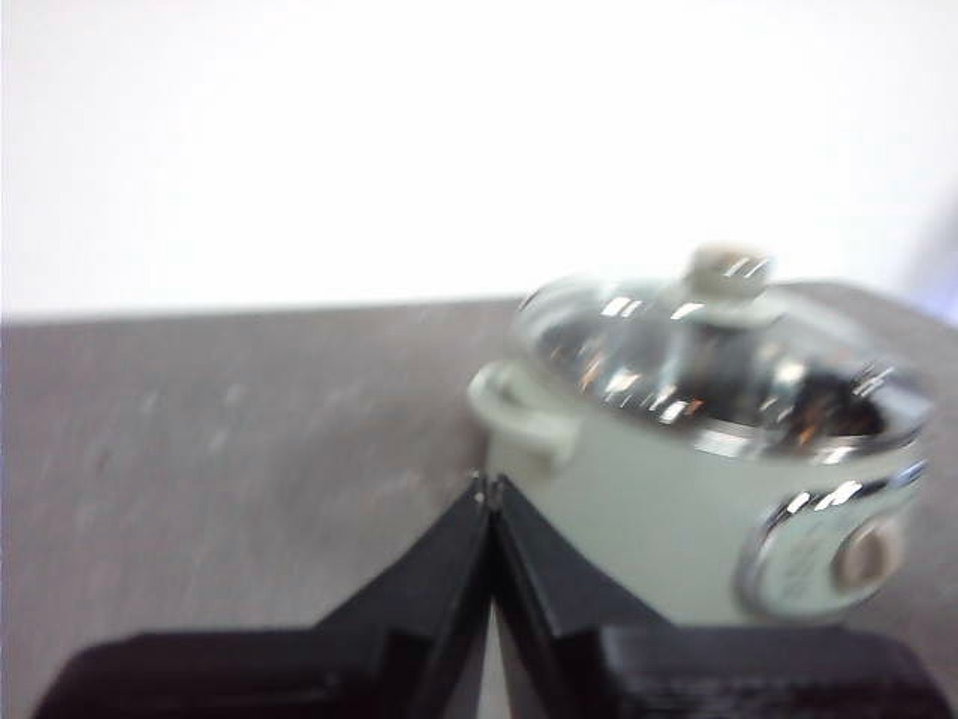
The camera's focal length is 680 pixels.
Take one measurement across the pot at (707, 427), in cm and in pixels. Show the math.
Real size ≈ 25.0 cm
Opposite edges: (530, 298), (893, 570)
Apparent size = √((893 − 530)² + (570 − 298)²) = 454 px
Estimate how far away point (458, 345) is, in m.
0.721
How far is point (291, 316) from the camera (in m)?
0.743
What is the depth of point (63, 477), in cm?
45.2
